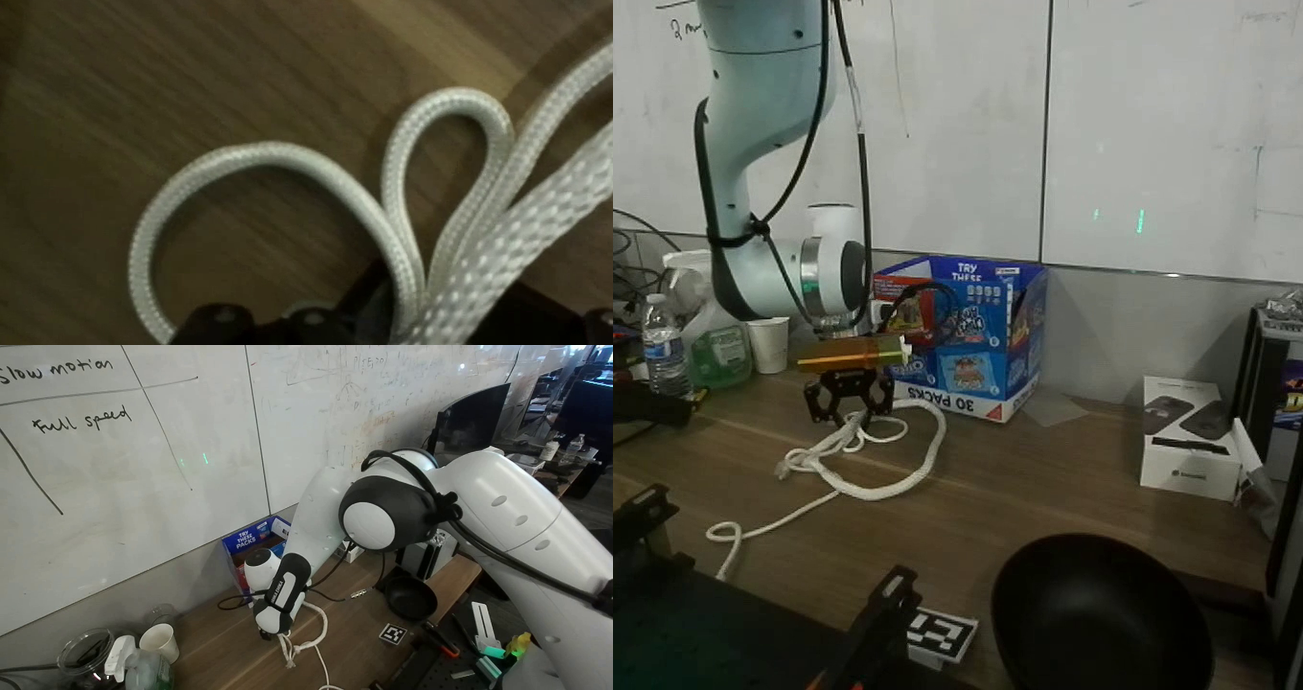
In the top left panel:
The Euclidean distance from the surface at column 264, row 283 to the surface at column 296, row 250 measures 0.014 metres.
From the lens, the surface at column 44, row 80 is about 0.154 metres away.
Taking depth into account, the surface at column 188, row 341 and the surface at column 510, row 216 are 0.083 metres apart.
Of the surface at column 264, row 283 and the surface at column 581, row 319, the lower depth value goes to the surface at column 581, row 319.
